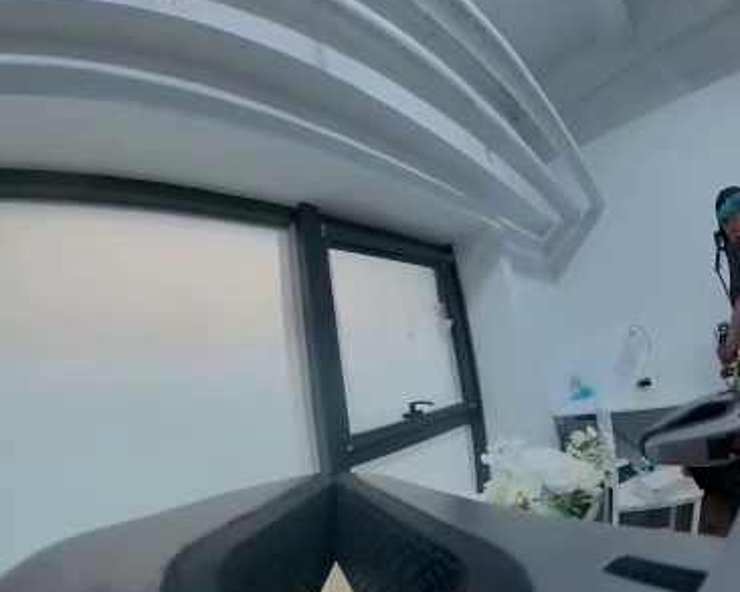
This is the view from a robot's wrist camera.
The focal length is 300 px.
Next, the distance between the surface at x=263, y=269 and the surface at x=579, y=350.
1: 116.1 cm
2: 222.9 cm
2

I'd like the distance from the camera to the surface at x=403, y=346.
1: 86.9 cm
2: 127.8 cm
2

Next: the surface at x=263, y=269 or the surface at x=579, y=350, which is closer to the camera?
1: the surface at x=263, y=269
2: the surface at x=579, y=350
1

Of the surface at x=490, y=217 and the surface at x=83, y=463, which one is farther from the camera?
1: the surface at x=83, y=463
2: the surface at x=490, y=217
2

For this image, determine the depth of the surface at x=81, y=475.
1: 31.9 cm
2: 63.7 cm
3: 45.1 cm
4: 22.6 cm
3

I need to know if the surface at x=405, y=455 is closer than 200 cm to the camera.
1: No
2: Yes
2

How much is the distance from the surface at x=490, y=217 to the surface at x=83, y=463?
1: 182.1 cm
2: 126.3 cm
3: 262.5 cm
1

